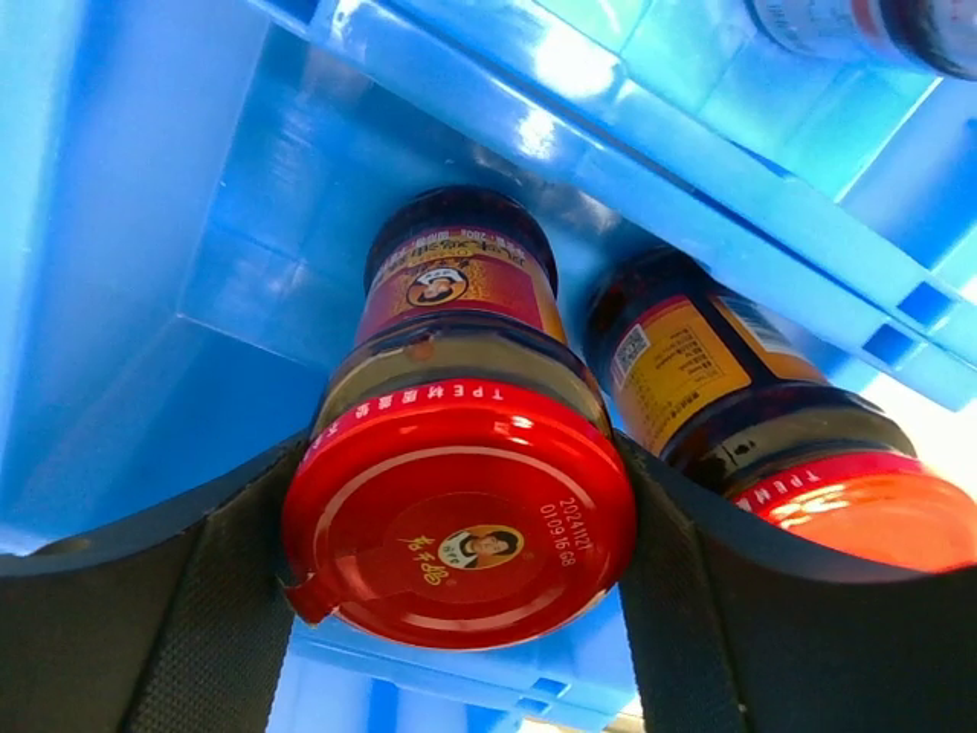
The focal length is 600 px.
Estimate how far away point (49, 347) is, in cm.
12.9
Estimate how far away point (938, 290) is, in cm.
12.5
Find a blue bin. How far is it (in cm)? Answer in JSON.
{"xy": [208, 161], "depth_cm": 18.2}
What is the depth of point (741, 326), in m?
0.174
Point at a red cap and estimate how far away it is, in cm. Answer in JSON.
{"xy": [460, 515], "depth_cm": 10.1}
